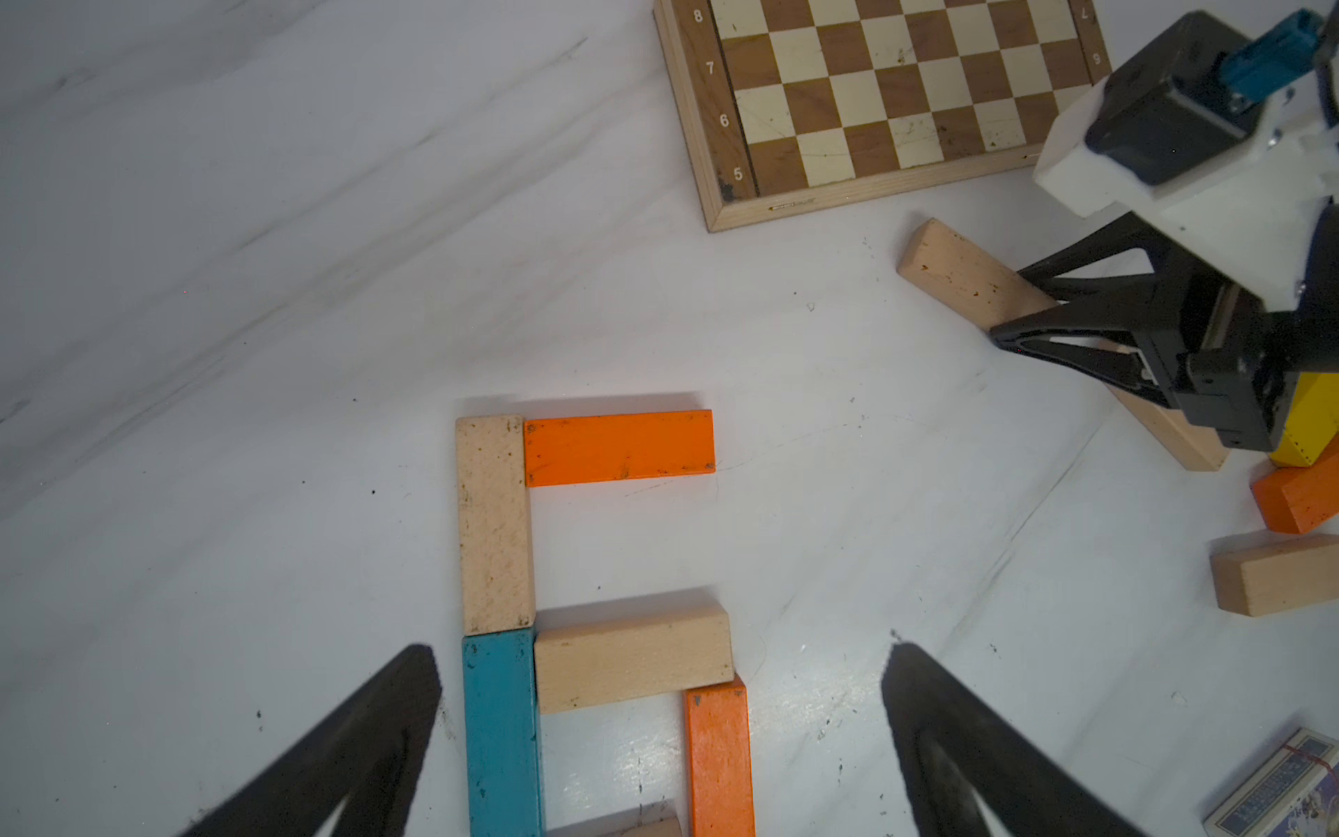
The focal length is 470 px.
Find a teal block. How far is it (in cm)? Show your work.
Pixel: (495, 655)
Endpoints: (466, 735), (538, 732)
Size in the image = √((538 − 466)² + (735 − 732)²) = 72 px
Physical size ≈ 3.0 cm
Depth = focal length × physical size / size in the image = 470 × 3.0 / 72 = 19.6 cm
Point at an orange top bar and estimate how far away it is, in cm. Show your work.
Pixel: (597, 448)
Endpoints: (525, 454), (713, 440)
Size in the image = √((713 − 525)² + (454 − 440)²) = 189 px
Physical size ≈ 8.8 cm
Depth = focal length × physical size / size in the image = 470 × 8.8 / 189 = 21.9 cm
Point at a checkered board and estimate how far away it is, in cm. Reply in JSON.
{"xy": [844, 100], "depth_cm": 23.5}
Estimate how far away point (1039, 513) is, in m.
0.262
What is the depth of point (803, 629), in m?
0.239
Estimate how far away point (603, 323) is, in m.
0.238
